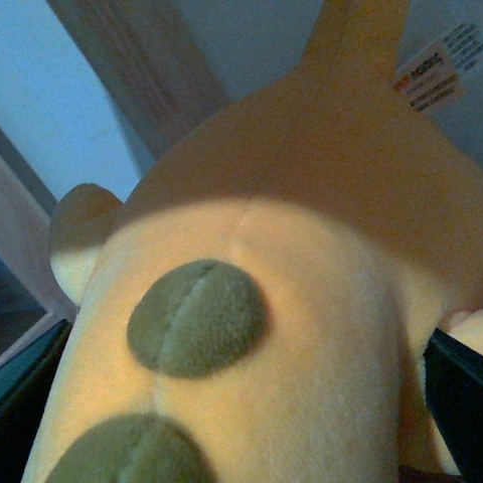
The picture puts the orange plush toy at 306,252 at a depth of 7.3 centimeters.
Seen from the wrist camera, the orange plush toy at 306,252 is offset from the fingertips by 1.1 centimeters to the right.
